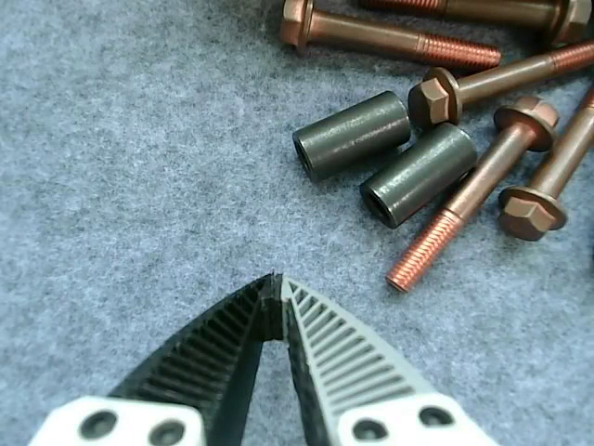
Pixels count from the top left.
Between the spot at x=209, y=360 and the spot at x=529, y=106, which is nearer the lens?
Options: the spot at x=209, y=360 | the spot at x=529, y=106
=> the spot at x=209, y=360
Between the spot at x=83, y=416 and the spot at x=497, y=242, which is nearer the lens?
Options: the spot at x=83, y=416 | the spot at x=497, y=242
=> the spot at x=83, y=416
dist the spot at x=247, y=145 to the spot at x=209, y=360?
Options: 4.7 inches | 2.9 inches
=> 2.9 inches
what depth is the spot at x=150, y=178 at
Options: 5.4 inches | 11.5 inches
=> 5.4 inches
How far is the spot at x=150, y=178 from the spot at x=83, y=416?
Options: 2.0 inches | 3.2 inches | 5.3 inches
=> 3.2 inches
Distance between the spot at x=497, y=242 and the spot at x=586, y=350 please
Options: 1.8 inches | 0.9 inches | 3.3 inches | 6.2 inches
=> 1.8 inches
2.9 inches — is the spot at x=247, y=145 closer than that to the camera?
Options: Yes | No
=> No
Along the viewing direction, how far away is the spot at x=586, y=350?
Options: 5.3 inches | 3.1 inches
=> 5.3 inches
